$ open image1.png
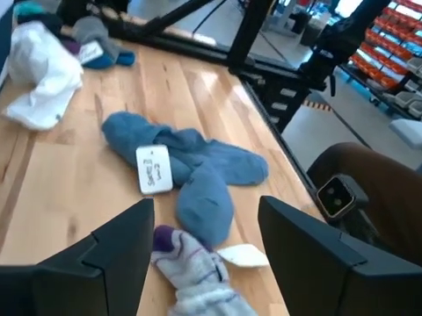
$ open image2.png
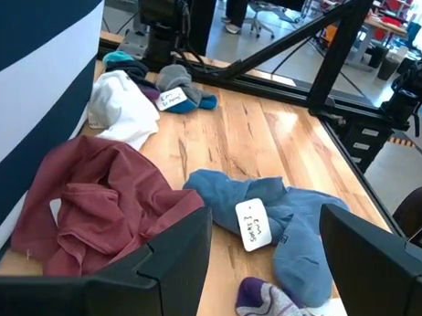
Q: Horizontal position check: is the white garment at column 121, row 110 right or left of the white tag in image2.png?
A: Left
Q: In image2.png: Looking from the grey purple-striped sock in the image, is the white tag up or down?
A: Up
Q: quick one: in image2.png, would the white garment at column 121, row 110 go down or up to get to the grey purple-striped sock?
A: Down
